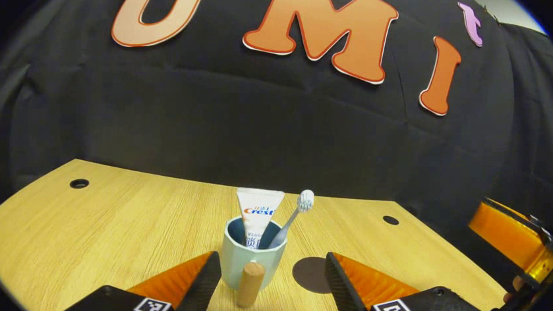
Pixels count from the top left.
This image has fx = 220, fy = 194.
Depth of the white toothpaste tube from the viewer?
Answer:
21.9 centimeters
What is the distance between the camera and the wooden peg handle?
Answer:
18.1 centimeters
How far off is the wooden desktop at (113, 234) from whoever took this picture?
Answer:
27.4 centimeters
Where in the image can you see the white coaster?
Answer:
not in this picture
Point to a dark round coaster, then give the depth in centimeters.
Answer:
(310, 275), 30.6 centimeters
